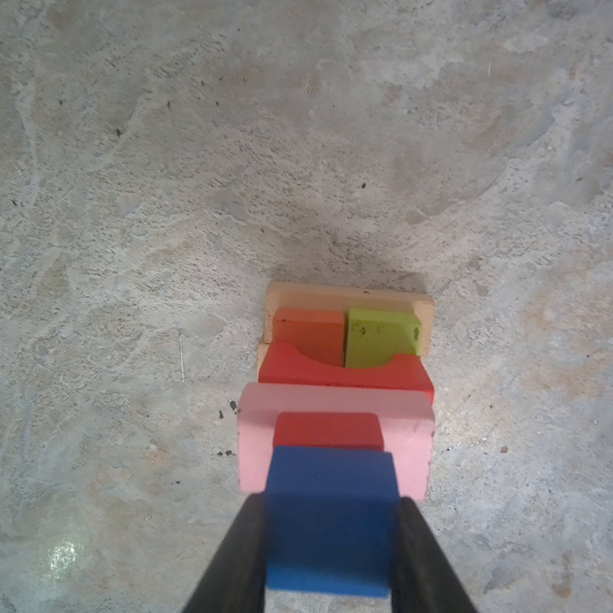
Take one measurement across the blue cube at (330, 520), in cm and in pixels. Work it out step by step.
True span: about 2.7 cm
Edges: (267, 517), (395, 525)
Span in the image = sqrt((395 - 267)^2 + (525 - 517)^2) = 128 px
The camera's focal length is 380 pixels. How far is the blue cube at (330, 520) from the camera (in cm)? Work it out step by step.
Distance = focal length * true span / span in the image = 380 * 2.7 / 128 = 8.0 cm
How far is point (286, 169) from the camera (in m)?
0.170
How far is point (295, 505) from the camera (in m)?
0.081
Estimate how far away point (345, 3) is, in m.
0.157
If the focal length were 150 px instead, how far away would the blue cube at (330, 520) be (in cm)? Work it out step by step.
Distance = focal length * true span / span in the image = 150 * 2.7 / 128 = 3.2 cm
